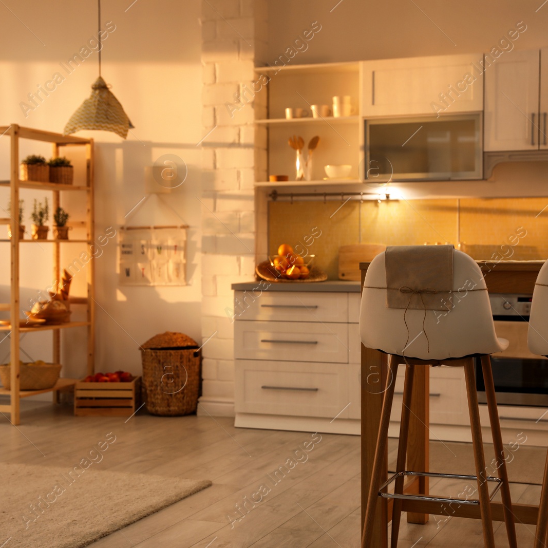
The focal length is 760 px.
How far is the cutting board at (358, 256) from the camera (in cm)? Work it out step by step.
Edge pixels: (339, 249), (385, 249)
Physical size ≈ 28.8 cm
Apparent size = 385 - 339 = 46 px
Distance from the camera = focal length * physical size / apparent size = 760 * 28.8 / 46 = 475.8 cm
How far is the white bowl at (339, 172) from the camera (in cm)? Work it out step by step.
Edge pixels: (325, 170), (351, 170)
Physical size ≈ 16.1 cm
Apparent size = 351 - 325 = 26 px
Distance from the camera = focal length * physical size / apparent size = 760 * 16.1 / 26 = 470.6 cm
